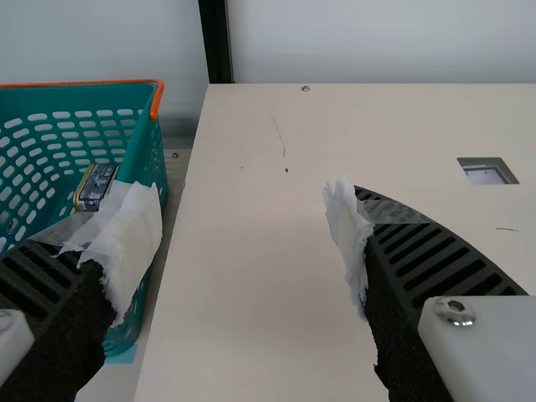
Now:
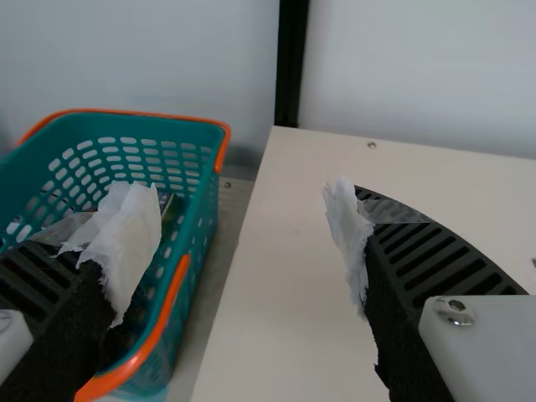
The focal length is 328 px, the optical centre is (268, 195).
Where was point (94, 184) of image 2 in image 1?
[31, 166]
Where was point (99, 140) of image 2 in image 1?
[29, 117]
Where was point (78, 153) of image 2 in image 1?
[6, 132]
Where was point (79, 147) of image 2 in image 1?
[6, 126]
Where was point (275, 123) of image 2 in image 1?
[211, 81]
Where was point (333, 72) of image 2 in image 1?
[258, 24]
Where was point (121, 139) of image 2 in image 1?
[54, 114]
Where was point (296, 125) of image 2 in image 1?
[232, 80]
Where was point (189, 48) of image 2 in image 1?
[112, 16]
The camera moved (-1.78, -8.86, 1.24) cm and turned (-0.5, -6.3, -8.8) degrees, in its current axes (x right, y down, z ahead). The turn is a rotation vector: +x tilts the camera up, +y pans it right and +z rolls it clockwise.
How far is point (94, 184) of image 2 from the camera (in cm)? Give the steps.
Match in image 1: (31, 166)
Lens distortion: small
Without the rotation = (31, 166) rotated by (0.5, 6.3, 8.8) degrees = (88, 134)
Parallax in y = 134 − 184 = -50 px
Pixels from centre = 134 − 195 = -61 px
Depth = (focal length × move down − pixels from centre × move ahead) ÷ parallax = (328 × (-8.86) − (-61) × 1.24) ÷ (-50) = (-2906.08 − (-75.64)) ÷ (-50) = -2830.44 ÷ (-50) = 56.6 cm
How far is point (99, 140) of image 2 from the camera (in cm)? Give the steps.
Match in image 1: (29, 117)
Lens distortion: small
Without the rotation = (29, 117) rotated by (0.5, 6.3, 8.8) degrees = (93, 89)
Parallax in y = 89 − 140 = -51 px
Pixels from centre = 89 − 195 = -106 px
Depth = (focal length × move down − pixels from centre × move ahead) ÷ parallax = (328 × (-8.86) − (-106) × 1.24) ÷ (-51) = (-2906.08 − (-131.44)) ÷ (-51) = -2774.64 ÷ (-51) = 54.4 cm
